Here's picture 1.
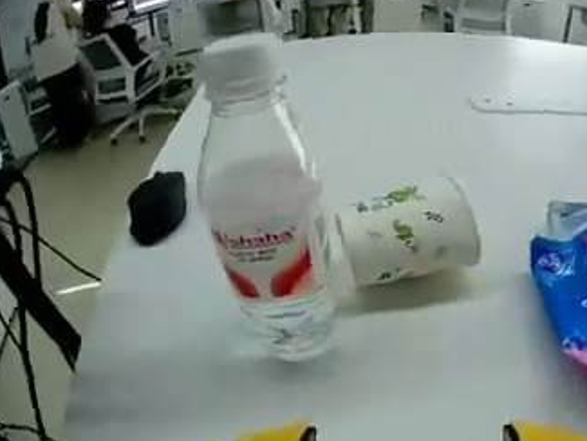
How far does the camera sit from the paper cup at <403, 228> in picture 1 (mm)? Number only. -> 222
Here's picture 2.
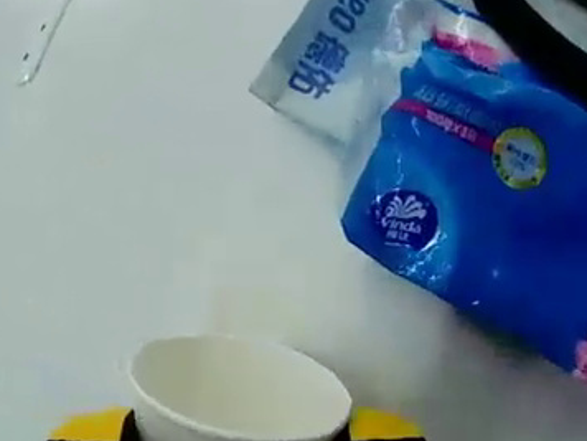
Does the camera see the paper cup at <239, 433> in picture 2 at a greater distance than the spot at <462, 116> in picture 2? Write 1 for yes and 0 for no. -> 0
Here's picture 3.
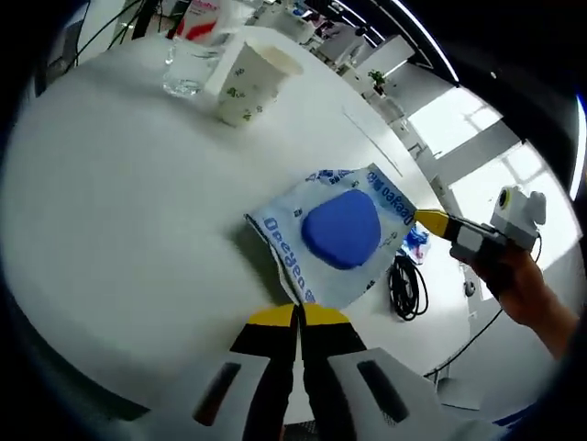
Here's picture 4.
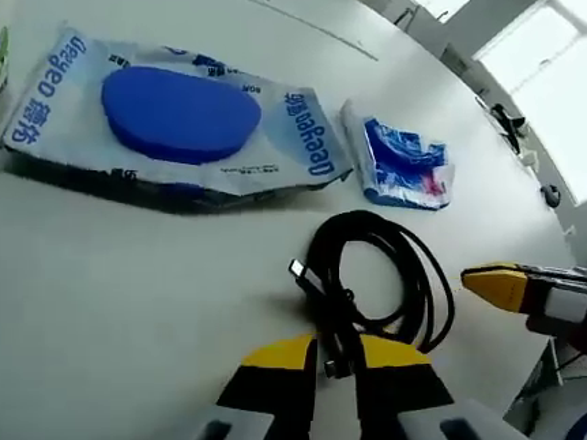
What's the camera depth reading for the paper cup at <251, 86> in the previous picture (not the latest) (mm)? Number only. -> 130
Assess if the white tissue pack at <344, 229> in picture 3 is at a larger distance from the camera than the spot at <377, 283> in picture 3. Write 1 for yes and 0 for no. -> 0
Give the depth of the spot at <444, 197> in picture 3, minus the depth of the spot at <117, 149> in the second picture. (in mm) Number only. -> 1866
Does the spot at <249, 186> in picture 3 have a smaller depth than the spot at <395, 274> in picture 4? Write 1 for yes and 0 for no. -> 1
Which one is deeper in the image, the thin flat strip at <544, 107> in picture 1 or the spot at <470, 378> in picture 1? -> thin flat strip at <544, 107> in picture 1
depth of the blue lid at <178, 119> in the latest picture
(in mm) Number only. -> 151
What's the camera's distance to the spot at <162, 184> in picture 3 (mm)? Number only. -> 110
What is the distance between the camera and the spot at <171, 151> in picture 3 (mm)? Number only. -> 123
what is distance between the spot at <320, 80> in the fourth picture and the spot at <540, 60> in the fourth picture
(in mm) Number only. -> 2788
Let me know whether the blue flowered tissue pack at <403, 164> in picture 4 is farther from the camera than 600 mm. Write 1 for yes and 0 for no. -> 0
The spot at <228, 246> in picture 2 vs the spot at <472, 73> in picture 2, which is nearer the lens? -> spot at <472, 73> in picture 2
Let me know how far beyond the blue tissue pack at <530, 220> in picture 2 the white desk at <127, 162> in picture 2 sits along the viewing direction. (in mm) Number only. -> 81
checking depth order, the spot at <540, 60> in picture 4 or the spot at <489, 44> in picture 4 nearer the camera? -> spot at <540, 60> in picture 4
